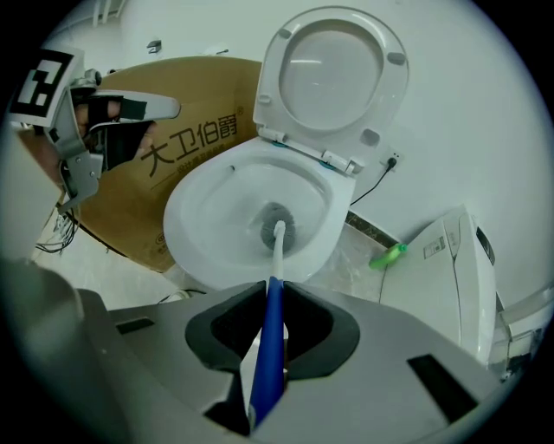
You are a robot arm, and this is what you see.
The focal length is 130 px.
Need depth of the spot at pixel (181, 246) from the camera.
6 in
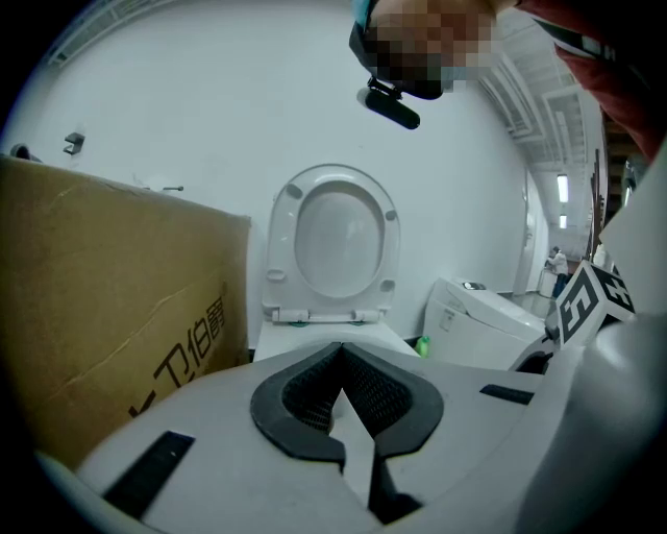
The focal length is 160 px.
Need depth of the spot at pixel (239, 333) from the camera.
17 in
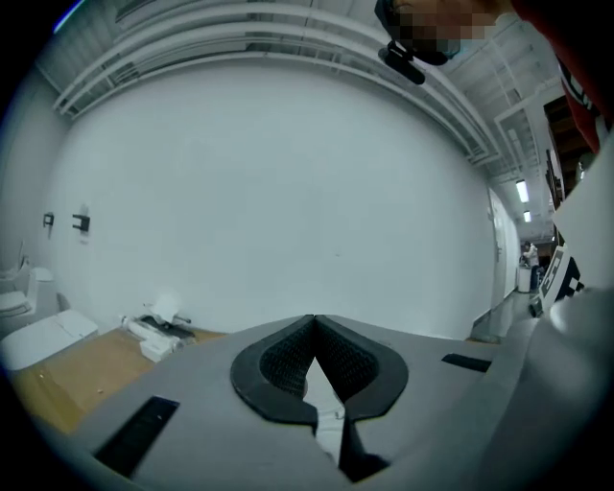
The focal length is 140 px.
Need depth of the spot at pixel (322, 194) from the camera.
26 in
